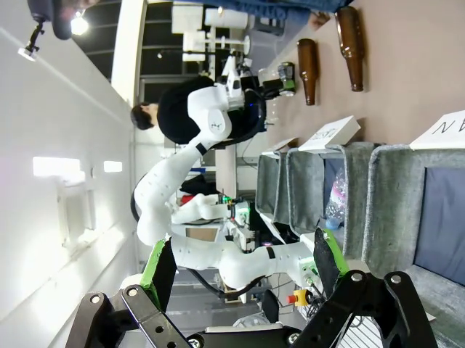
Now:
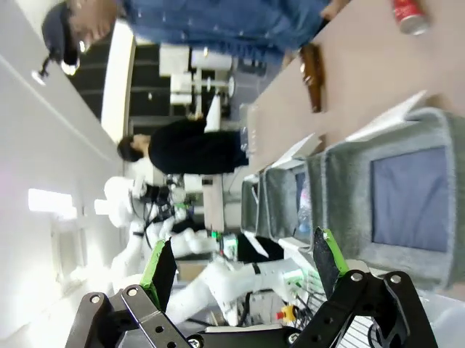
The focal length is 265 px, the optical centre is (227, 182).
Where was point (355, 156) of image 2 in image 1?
[406, 159]
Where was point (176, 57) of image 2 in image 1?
[190, 15]
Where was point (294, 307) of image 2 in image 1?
[308, 293]
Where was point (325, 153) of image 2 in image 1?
[374, 152]
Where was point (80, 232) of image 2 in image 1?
[88, 194]
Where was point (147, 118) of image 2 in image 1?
[158, 77]
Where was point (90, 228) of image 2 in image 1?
[99, 189]
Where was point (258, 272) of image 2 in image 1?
[272, 256]
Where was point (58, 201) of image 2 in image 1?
[65, 165]
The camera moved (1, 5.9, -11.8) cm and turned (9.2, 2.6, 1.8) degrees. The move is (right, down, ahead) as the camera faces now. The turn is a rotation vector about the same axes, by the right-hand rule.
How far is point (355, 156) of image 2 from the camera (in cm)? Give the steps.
Same point in image 1: (406, 159)
Lens distortion: too large to triangulate
Estimated depth: about 45.9 cm
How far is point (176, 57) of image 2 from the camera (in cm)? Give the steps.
Same point in image 1: (190, 15)
Lens distortion: too large to triangulate
Estimated depth: about 478.7 cm
